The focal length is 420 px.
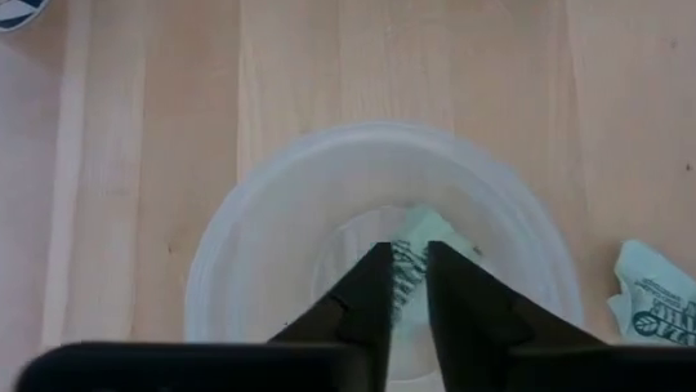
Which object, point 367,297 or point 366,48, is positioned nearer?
point 367,297

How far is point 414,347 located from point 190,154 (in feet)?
0.410

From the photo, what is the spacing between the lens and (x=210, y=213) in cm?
18.2

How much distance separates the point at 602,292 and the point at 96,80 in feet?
0.781

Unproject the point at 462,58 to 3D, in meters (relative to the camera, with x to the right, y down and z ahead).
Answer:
(0.046, -0.055, 0.165)

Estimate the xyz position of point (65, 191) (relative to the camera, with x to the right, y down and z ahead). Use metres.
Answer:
(-0.131, -0.002, 0.202)

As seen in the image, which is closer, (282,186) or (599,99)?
(282,186)

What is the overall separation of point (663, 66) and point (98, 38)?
0.249m

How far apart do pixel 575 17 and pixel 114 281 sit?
222 mm

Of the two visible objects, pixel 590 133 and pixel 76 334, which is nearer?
pixel 590 133

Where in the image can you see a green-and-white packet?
(431, 237)

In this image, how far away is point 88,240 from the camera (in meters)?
0.195

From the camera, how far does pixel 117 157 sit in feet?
0.647

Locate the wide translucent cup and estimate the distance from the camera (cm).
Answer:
(331, 192), 13.8 cm

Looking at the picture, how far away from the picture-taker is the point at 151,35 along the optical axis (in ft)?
0.663

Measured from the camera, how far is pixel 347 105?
0.174 m

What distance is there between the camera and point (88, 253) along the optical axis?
0.194 meters

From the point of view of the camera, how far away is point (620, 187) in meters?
0.145

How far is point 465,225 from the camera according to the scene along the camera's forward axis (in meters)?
0.126
